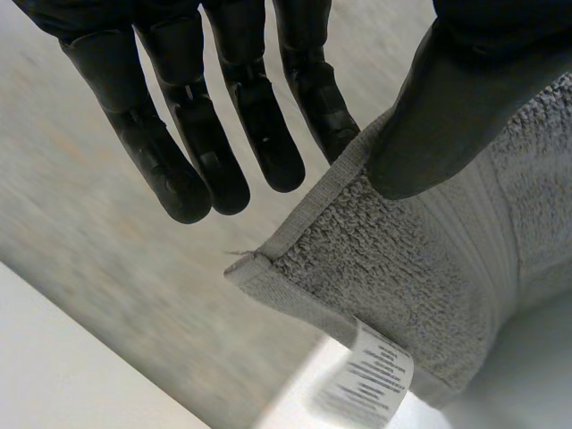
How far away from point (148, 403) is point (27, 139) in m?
0.50

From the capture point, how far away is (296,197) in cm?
67.1

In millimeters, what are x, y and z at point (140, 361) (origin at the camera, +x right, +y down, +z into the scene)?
(-261, 258, 623)

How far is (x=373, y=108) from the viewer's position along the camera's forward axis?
2.294ft

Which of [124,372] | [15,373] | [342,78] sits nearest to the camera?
[15,373]

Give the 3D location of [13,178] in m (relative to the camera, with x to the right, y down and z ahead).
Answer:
(-0.476, -0.068, 0.606)

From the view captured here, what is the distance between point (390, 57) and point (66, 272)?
737mm

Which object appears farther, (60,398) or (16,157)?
(16,157)

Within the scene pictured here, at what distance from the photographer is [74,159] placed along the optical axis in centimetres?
62.0

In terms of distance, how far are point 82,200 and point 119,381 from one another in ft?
1.03

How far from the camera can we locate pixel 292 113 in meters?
0.68

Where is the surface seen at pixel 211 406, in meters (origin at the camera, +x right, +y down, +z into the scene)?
(-0.138, 0.345, 0.636)

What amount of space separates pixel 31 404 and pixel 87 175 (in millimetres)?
362

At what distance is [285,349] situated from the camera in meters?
0.66

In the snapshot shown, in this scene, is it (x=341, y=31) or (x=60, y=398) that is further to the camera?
(x=341, y=31)

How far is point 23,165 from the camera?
1.997ft

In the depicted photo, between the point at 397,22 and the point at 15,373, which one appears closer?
the point at 15,373

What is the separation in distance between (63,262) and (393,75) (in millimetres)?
717

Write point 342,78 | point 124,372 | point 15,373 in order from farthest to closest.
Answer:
point 342,78 > point 124,372 > point 15,373

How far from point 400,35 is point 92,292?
2.541 feet

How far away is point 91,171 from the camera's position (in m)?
0.62

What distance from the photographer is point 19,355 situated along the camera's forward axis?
49.9cm

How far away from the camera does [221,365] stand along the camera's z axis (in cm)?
64.1
